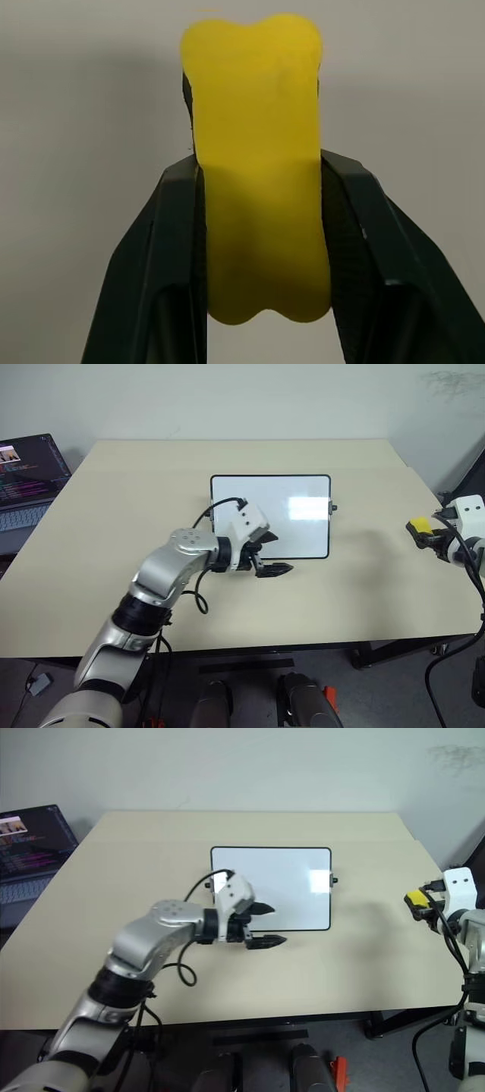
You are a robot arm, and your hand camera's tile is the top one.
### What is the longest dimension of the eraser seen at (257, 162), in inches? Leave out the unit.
2.4

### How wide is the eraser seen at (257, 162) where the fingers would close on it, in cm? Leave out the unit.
2.4

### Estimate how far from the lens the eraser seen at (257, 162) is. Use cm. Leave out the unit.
8.7

